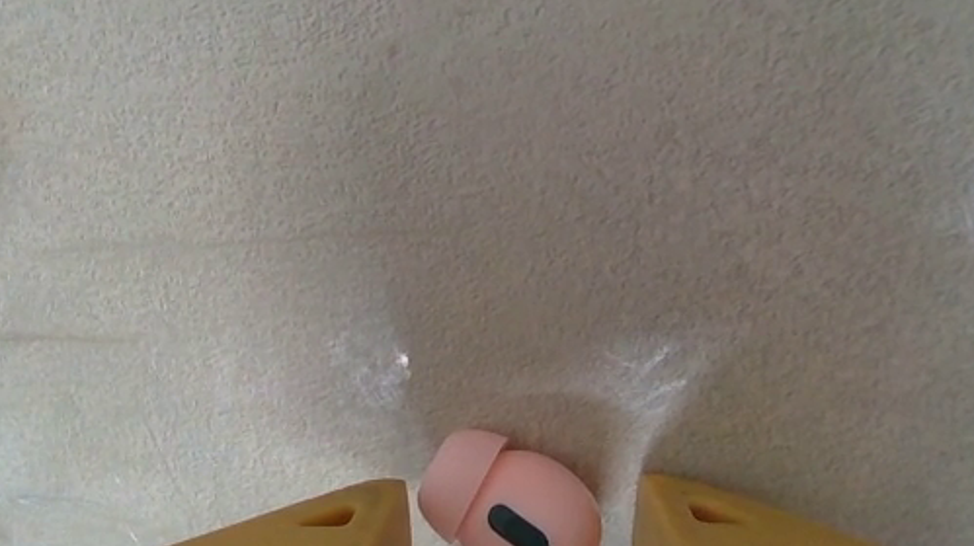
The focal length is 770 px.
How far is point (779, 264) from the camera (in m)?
0.073
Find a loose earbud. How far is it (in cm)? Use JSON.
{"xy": [510, 521], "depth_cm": 8.3}
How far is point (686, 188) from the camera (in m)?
0.072
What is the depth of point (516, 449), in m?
0.093
